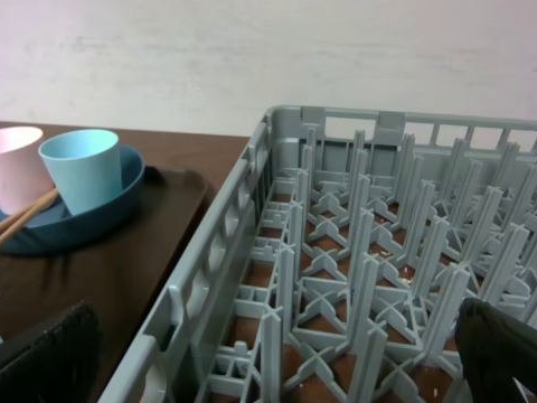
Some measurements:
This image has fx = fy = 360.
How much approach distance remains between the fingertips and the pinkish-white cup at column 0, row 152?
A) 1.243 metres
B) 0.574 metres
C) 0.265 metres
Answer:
C) 0.265 metres
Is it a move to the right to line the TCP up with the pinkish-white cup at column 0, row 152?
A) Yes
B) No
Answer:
B) No
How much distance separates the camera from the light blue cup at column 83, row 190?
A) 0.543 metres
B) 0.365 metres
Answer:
B) 0.365 metres
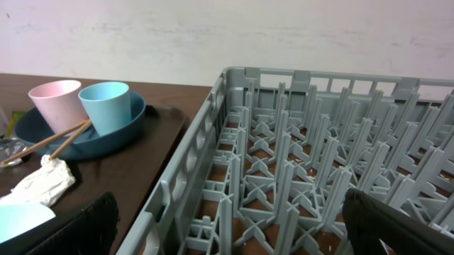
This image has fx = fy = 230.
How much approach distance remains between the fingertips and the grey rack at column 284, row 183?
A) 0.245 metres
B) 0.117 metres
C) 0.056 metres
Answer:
B) 0.117 metres
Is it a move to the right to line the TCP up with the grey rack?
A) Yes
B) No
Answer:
A) Yes
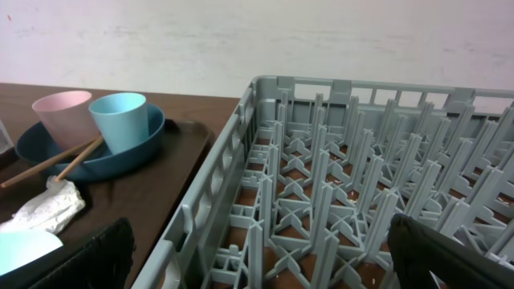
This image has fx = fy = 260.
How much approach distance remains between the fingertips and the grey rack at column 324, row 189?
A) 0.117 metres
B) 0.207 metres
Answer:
A) 0.117 metres
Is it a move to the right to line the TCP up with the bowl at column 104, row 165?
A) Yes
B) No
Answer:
B) No
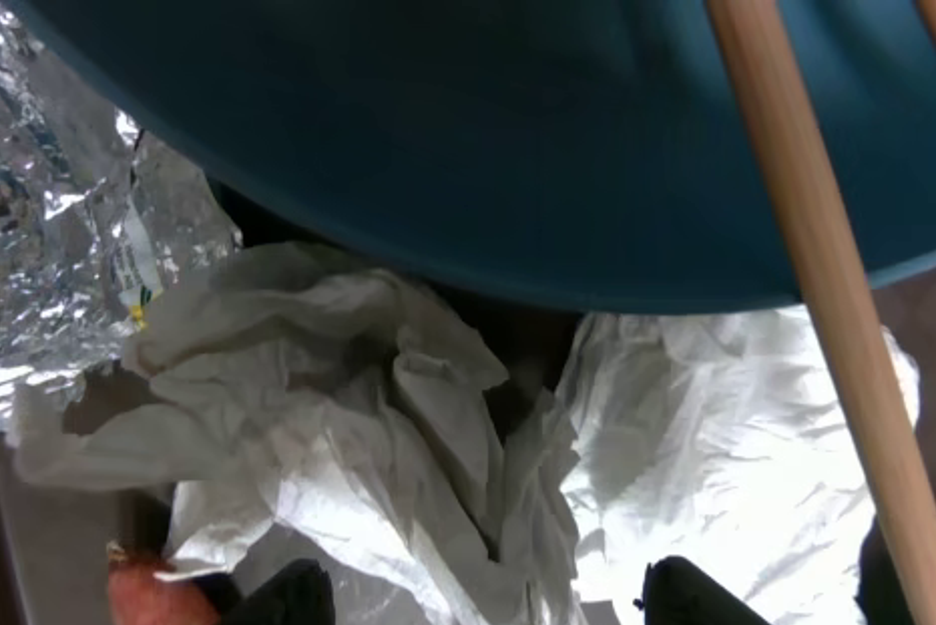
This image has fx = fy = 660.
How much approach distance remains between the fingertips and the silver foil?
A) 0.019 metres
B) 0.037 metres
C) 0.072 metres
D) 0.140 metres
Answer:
B) 0.037 metres
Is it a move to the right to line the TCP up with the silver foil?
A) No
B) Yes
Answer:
A) No
